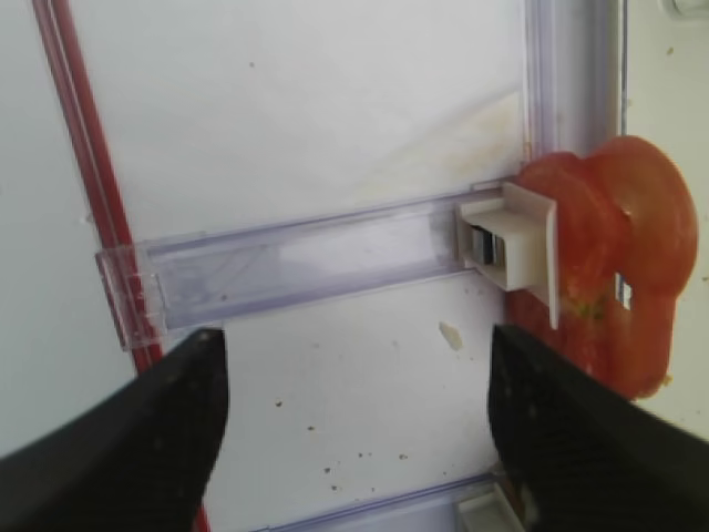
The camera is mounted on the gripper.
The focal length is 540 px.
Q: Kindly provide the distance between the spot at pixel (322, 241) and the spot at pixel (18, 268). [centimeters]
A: 10.9 cm.
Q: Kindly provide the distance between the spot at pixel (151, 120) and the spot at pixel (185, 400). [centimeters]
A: 12.4 cm.
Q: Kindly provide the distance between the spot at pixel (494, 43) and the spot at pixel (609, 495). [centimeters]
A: 17.0 cm.
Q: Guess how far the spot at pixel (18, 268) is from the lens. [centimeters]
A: 19.5 cm.
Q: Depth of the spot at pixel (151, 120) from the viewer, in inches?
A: 7.4 in.
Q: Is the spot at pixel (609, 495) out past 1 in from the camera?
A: Yes.
